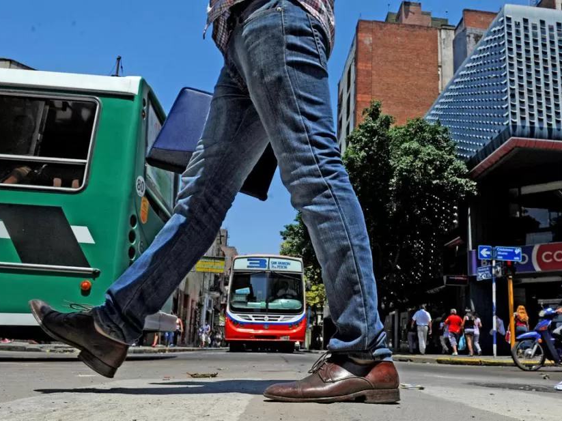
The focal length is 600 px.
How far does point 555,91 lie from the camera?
21.8 metres

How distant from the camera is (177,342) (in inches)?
1493

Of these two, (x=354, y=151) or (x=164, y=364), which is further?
(x=354, y=151)

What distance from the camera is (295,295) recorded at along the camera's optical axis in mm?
18949

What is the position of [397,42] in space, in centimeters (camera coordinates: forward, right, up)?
(4811, 939, 1350)

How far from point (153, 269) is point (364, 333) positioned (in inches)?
35.8

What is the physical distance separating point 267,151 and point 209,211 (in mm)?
507

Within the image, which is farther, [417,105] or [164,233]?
[417,105]

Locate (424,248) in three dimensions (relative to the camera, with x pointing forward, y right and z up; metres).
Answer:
(26.05, 6.25, -1.64)

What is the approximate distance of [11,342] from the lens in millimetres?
14791

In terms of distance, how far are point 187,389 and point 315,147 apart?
3.95ft

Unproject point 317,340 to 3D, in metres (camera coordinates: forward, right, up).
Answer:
(51.62, 3.18, -11.23)

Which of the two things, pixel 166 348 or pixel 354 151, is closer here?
pixel 166 348

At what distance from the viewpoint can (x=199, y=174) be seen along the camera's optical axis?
2674 millimetres

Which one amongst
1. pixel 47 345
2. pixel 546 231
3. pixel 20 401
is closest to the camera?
pixel 20 401

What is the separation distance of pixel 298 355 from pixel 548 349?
7.34 m

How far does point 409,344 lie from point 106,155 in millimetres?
22117

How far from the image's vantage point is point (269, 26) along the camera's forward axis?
7.44ft

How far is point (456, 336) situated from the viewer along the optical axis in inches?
850

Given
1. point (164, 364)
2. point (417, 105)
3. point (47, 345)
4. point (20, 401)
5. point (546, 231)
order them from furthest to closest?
1. point (417, 105)
2. point (546, 231)
3. point (47, 345)
4. point (164, 364)
5. point (20, 401)

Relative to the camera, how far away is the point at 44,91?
6751 mm

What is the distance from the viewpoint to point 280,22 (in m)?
2.26

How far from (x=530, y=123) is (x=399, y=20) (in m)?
36.4
